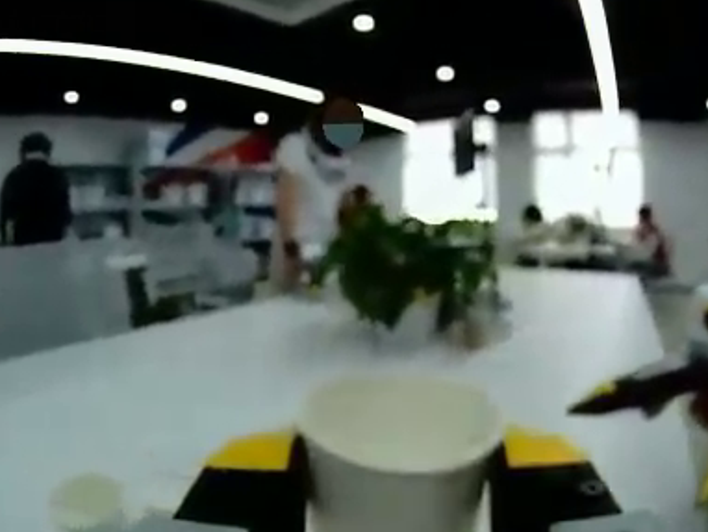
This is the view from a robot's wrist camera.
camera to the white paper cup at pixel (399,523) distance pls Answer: 8.2 cm
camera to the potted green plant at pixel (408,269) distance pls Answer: 76.6 cm
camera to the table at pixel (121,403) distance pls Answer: 55.1 cm
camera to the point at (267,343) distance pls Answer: 88.1 cm
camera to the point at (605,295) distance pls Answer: 122.2 cm
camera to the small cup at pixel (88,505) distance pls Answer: 21.7 cm
